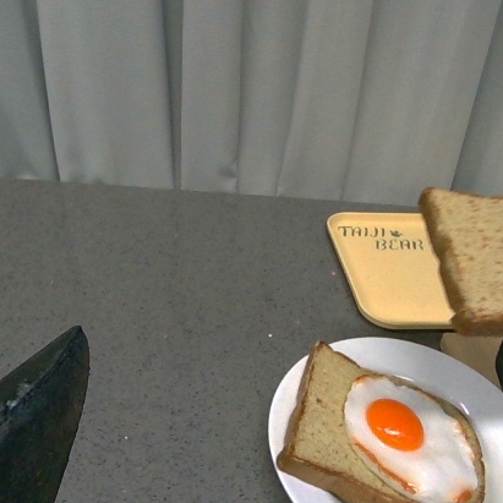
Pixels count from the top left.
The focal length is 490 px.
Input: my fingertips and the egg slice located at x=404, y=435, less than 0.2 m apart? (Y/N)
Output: N.
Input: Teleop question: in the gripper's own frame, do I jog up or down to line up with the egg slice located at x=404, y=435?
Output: Down.
